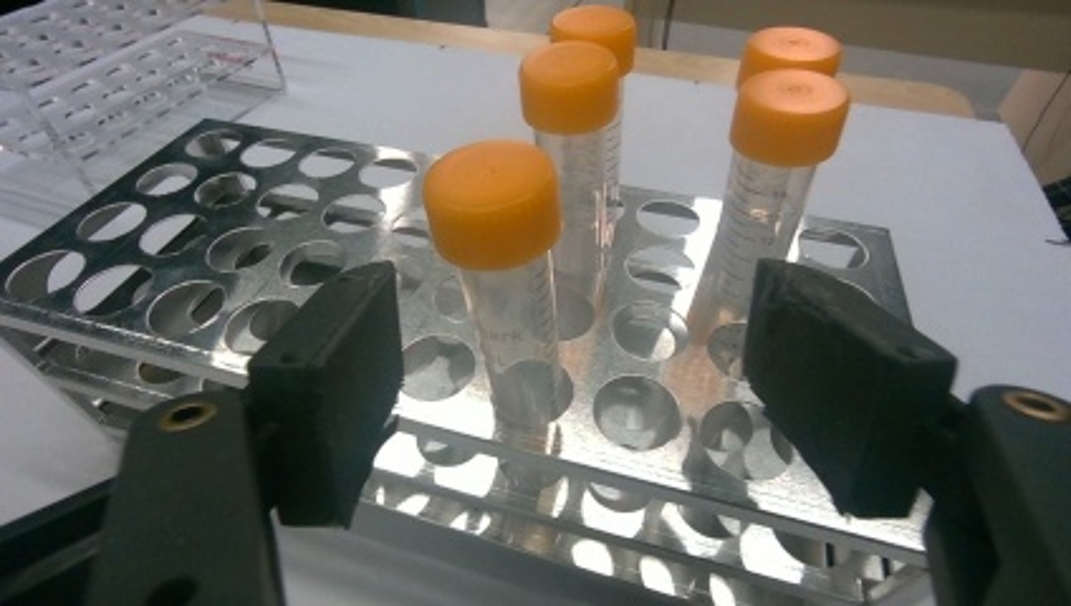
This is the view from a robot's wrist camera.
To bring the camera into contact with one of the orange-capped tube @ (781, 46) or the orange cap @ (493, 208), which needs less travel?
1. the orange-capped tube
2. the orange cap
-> 2
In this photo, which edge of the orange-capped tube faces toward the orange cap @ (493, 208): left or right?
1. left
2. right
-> 1
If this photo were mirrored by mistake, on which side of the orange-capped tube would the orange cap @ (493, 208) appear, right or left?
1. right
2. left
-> 1
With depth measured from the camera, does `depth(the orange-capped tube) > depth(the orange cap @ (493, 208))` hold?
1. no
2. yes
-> 2
